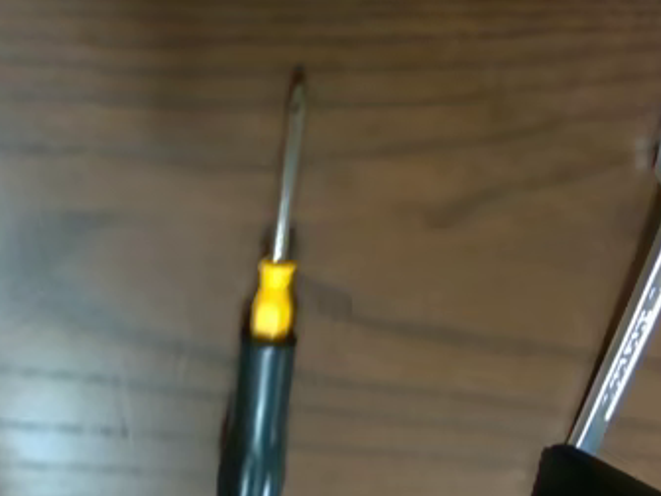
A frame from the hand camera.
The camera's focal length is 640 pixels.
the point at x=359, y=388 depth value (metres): 0.226
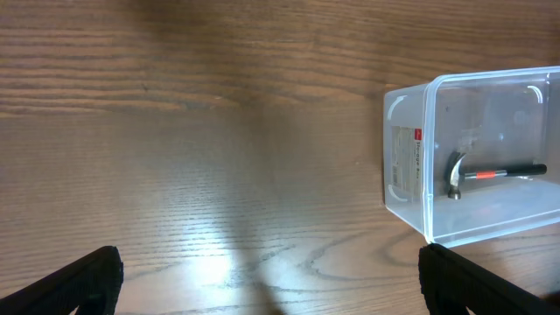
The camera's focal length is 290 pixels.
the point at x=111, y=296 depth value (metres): 0.085
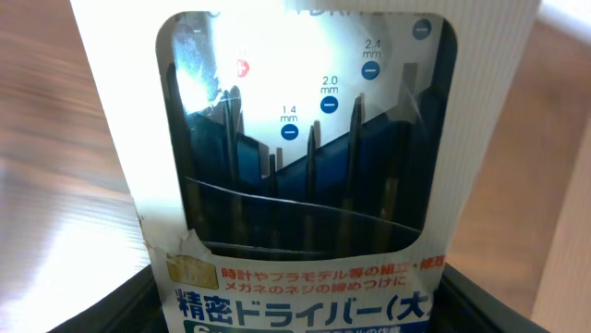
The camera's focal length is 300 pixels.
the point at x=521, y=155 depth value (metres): 0.380
